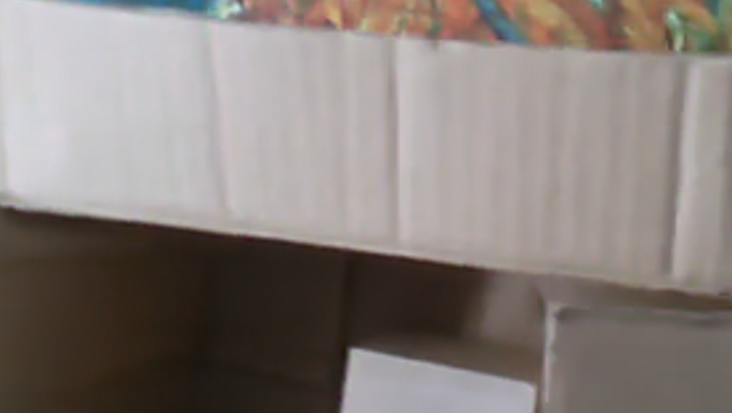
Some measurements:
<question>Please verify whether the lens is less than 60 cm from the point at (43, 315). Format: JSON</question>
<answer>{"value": true}</answer>
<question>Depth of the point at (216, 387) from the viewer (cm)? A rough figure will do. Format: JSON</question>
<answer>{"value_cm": 45}</answer>
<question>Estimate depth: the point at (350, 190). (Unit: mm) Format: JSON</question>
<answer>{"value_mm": 282}</answer>
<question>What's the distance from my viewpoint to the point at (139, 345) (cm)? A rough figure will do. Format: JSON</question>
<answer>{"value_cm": 41}</answer>
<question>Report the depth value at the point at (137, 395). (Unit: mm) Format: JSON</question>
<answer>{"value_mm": 413}</answer>
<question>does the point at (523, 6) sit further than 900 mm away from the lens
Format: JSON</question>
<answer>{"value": false}</answer>
